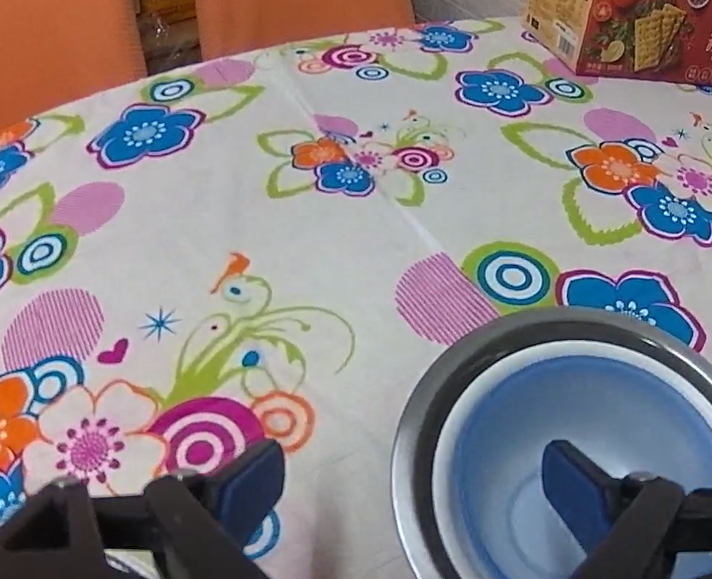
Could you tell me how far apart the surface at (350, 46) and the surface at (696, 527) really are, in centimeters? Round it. 48cm
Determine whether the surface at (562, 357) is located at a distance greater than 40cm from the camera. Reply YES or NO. NO
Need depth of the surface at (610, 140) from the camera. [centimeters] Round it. 37cm
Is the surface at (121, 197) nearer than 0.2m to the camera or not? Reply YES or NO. NO
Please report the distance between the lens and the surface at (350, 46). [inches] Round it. 18in
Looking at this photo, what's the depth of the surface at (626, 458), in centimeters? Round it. 18cm
